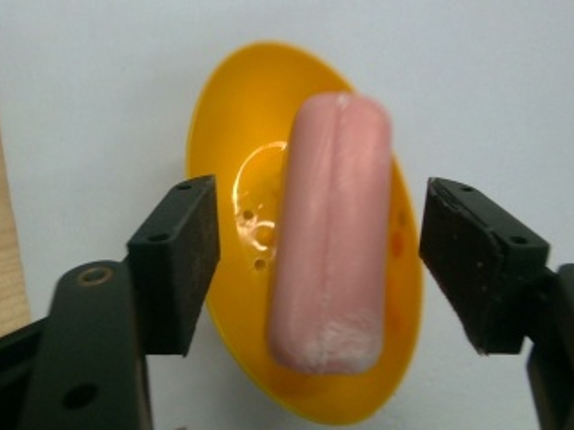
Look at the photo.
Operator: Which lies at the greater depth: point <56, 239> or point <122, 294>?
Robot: point <56, 239>
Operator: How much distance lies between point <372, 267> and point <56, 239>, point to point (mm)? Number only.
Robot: 142
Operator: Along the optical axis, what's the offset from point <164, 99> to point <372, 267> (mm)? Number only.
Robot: -108
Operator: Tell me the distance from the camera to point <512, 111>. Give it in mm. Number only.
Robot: 205
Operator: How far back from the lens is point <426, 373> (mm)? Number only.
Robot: 165
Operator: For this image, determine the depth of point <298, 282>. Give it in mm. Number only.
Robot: 77
